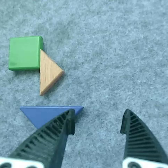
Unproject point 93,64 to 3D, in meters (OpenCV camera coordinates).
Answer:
(0.010, -0.021, 0.164)

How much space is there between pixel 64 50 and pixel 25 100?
0.070 meters

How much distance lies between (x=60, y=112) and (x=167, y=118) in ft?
0.332

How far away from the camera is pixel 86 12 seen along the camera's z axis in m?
0.172

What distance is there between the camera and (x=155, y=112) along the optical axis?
5.91 inches

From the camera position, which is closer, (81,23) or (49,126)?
(49,126)

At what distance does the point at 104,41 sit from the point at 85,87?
0.052 meters

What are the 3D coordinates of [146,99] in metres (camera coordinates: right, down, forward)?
(0.060, 0.015, 0.153)

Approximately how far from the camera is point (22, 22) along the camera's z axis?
18.3 centimetres

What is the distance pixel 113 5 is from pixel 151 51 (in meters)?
0.063

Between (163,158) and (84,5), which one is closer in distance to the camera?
(163,158)

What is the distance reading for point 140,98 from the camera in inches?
6.06

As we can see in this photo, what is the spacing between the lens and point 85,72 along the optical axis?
165mm

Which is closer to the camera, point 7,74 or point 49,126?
point 49,126

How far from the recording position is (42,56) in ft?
0.539

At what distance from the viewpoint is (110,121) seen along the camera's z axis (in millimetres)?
156

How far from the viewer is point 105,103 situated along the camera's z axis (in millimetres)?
158
